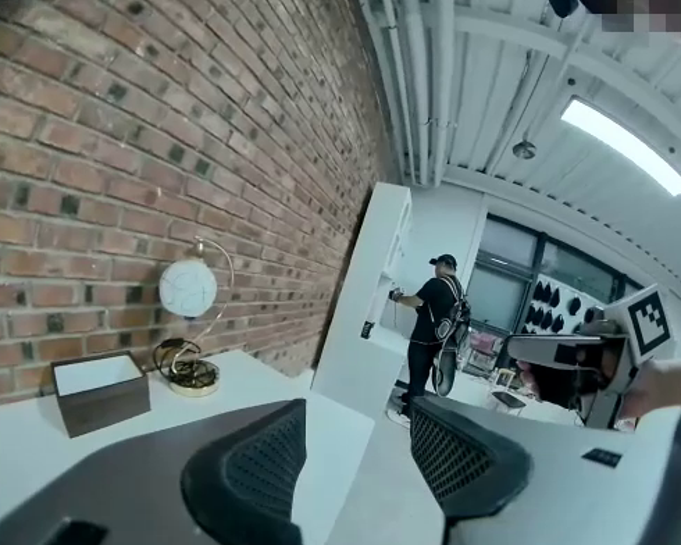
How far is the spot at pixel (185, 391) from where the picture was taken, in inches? 16.9 in
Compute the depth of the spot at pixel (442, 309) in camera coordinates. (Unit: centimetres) 164.4 cm
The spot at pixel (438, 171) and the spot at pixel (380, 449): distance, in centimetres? 265.6 cm
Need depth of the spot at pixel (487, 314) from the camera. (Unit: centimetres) 233.8 cm
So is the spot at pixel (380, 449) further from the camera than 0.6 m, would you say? yes
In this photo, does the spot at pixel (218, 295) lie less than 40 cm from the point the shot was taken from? no
